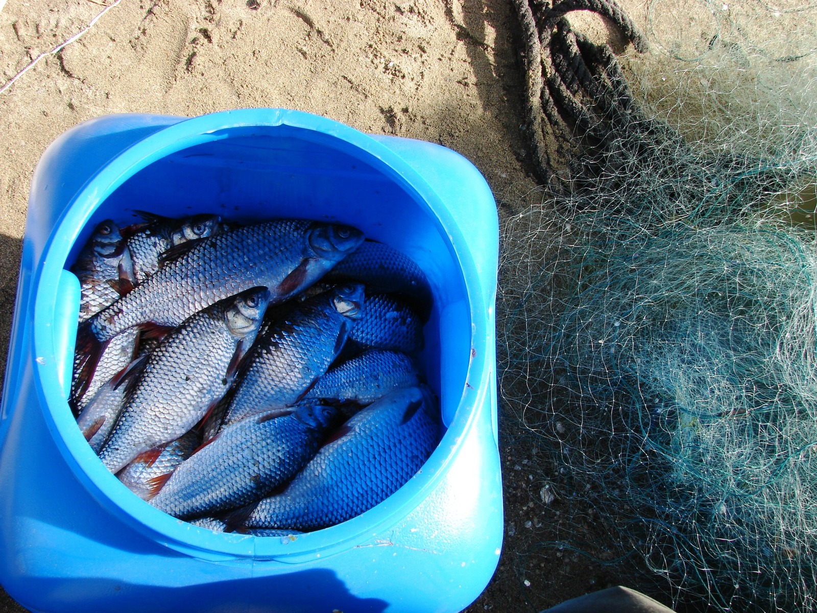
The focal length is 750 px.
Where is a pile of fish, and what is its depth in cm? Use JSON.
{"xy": [253, 369], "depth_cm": 68.3}
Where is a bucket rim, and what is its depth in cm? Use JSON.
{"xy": [110, 481], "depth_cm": 47.8}
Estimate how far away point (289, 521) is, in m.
0.605
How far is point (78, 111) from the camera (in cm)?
86.6
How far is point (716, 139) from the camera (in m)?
0.910
